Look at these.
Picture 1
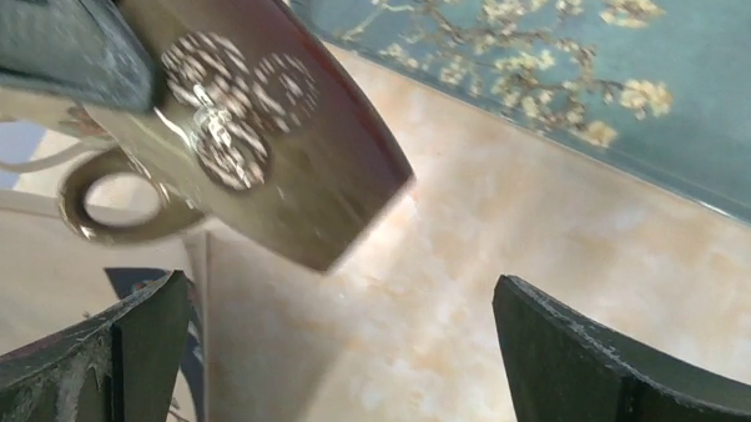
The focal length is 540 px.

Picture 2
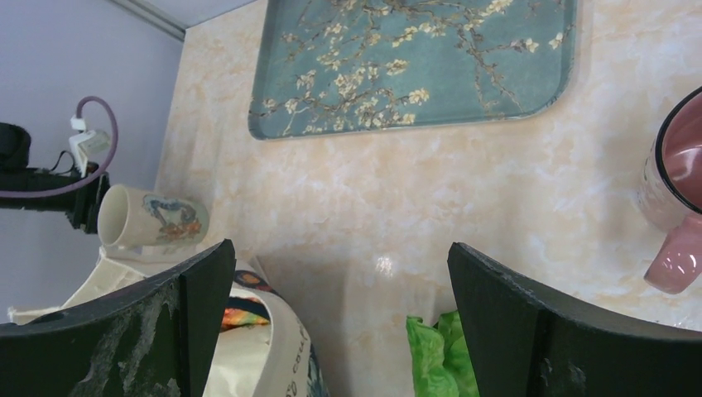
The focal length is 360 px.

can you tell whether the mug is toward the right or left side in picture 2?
Right
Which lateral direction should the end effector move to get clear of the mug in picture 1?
Right
